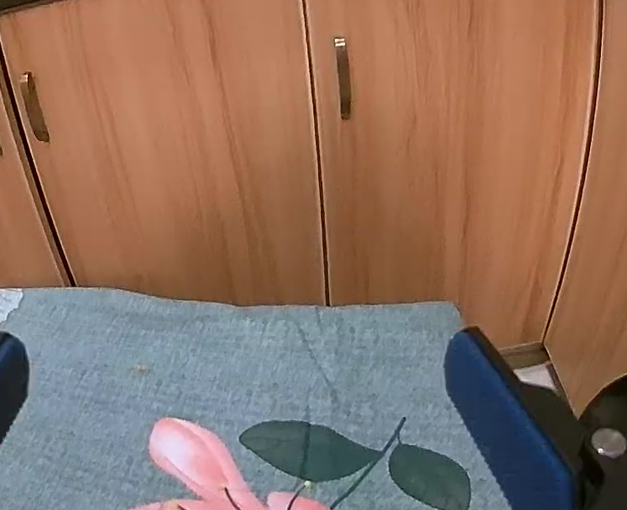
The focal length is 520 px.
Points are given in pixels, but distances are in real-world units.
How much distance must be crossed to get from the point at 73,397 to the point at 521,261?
69.2 cm

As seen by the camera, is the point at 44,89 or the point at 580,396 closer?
the point at 44,89

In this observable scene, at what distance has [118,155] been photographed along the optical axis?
0.68 meters

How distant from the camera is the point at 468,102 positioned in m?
0.65

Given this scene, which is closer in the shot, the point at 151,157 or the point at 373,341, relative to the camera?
the point at 373,341

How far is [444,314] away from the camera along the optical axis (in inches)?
17.91

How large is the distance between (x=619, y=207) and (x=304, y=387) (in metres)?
0.52

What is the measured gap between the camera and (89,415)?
14.91 inches

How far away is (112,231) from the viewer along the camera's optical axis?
0.75m

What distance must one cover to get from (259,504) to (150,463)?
88 mm

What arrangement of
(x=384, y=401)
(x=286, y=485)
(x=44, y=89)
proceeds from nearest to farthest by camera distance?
(x=286, y=485), (x=384, y=401), (x=44, y=89)

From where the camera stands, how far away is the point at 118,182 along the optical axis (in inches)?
27.65

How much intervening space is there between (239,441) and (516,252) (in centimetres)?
59.6

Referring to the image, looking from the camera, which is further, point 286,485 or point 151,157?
point 151,157

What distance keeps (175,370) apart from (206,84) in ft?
1.25

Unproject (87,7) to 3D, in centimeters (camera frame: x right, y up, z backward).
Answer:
(-28.2, 31.0, -55.5)

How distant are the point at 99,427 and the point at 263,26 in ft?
1.58

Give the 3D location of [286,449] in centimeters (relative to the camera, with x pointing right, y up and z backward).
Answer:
(-1.6, -13.8, -35.0)

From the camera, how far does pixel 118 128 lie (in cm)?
65.4

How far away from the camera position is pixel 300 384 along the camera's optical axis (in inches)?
15.52

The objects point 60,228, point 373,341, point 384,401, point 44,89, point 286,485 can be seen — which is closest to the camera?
point 286,485

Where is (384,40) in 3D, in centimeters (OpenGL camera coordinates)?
(9.3, 25.9, -59.4)

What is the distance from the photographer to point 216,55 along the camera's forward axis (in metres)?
0.60
